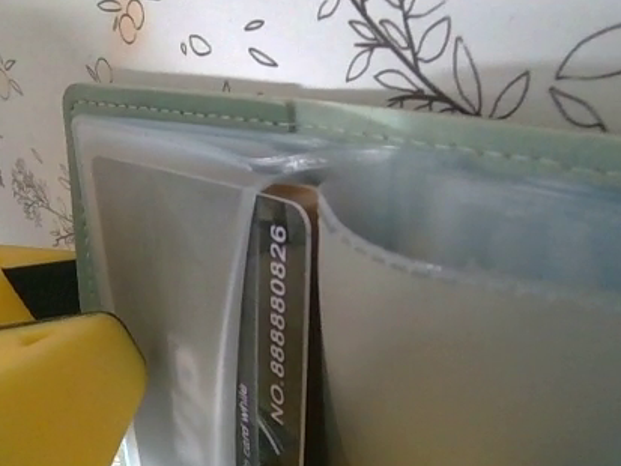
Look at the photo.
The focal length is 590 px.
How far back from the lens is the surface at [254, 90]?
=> around 8.7 cm
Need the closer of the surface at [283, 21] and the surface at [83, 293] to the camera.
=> the surface at [283, 21]
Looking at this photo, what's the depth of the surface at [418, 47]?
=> around 6.8 cm
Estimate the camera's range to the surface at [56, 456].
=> around 8.3 cm
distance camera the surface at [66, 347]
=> around 8.8 cm
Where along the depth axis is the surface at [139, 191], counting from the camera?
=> around 9.8 cm
